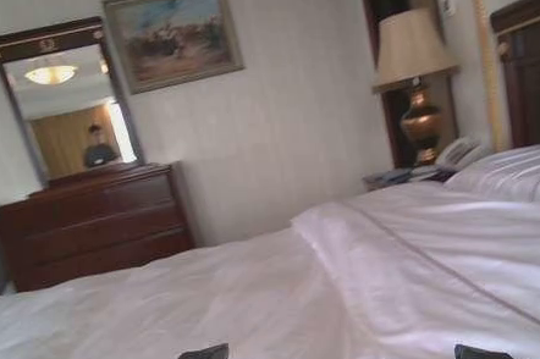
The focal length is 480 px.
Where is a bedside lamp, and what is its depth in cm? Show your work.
Position in the image: (414, 51)
Edge pixels: (408, 138), (423, 8)
Size in the image = sqrt((423 - 408)^2 + (138 - 8)^2) = 131 px
Physical size: about 59.4 cm
Depth = focal length * physical size / size in the image = 480 * 59.4 / 131 = 217.6 cm
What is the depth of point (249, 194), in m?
3.559
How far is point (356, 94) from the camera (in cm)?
354.8
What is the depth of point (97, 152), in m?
3.274
